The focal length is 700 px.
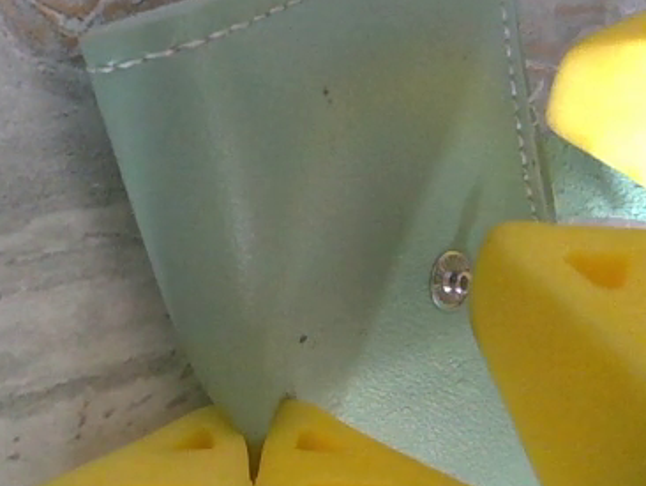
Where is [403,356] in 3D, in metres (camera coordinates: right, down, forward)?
(0.011, 0.016, 0.102)

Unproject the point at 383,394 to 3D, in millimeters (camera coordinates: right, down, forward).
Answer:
(8, 21, 100)

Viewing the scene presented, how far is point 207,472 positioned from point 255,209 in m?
0.028

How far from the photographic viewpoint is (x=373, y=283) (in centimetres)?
9.4

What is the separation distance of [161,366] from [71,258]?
19mm

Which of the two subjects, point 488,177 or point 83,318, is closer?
point 83,318

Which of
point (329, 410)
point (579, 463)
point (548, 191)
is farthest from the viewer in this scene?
point (548, 191)

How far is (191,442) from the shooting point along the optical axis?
0.266ft

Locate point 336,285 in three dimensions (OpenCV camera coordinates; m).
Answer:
(0.001, 0.005, 0.088)

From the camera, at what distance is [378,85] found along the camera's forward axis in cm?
8.6

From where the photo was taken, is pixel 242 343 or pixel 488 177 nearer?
pixel 242 343

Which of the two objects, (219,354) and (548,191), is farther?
(548,191)

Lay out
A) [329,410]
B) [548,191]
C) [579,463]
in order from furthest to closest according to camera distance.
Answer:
[548,191], [329,410], [579,463]

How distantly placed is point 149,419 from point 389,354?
34mm

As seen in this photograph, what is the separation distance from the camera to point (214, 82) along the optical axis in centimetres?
6.6

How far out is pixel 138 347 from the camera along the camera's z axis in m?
0.085

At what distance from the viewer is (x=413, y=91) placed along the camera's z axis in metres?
0.092

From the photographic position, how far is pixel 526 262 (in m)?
0.072

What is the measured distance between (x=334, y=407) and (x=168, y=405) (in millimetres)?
22

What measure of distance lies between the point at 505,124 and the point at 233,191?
0.056 metres

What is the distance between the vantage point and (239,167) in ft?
0.231

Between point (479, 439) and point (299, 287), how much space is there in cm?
5.0

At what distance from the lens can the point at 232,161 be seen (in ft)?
0.228
